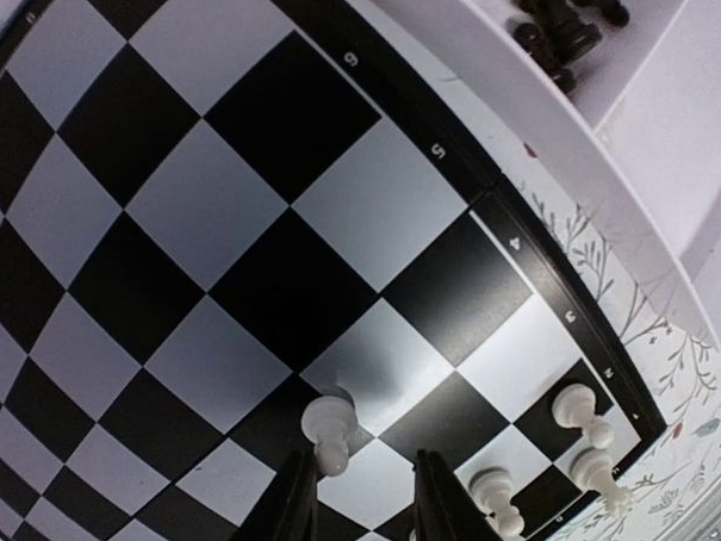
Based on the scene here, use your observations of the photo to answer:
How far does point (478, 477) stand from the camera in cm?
12.4

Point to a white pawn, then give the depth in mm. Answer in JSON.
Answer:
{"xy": [329, 426], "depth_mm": 101}

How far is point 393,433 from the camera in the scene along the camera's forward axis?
0.379 ft

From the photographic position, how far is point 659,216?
0.407ft

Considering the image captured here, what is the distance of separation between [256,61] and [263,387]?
0.282ft

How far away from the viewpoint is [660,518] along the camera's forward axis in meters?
0.179

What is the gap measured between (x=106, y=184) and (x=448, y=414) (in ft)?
0.383

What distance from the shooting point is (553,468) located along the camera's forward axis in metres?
0.128

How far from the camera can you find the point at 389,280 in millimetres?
104

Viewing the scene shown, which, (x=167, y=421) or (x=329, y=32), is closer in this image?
(x=329, y=32)

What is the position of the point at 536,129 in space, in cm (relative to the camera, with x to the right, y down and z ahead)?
(4.8, -3.8, 9.8)

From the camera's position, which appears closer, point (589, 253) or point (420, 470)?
point (420, 470)

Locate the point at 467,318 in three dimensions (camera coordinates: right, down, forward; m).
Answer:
(0.030, 0.013, 0.109)

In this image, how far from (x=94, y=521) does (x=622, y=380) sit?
0.210 m

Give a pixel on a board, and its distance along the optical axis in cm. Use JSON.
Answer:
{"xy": [225, 221], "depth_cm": 9.7}

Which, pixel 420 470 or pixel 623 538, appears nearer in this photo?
pixel 420 470

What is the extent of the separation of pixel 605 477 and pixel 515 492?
0.035m

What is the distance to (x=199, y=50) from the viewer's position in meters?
0.086

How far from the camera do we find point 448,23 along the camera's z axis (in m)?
0.082
